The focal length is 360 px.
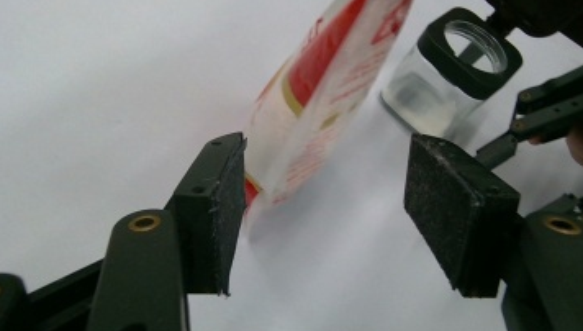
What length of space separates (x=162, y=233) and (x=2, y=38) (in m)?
0.29

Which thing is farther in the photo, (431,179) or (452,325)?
(452,325)

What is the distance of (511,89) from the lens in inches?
15.64

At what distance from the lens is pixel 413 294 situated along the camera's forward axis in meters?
0.26

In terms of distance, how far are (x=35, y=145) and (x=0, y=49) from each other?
0.279 ft

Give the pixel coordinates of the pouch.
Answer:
[329,82]

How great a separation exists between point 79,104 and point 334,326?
0.766ft

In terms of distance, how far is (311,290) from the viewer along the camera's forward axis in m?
0.24

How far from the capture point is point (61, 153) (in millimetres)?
233

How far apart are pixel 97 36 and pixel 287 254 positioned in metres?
0.23

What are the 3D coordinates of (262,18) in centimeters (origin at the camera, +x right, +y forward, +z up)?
(-2.8, 34.3, 14.3)

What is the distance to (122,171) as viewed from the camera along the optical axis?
239 millimetres

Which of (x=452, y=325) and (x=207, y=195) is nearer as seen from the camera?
(x=207, y=195)

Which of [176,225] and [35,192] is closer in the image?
[176,225]

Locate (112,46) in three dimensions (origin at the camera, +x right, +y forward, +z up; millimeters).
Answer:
(-144, 281, 95)

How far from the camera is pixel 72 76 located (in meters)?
0.26

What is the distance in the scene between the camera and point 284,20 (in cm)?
34.9

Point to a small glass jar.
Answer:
(447, 74)

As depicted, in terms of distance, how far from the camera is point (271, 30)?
338 mm
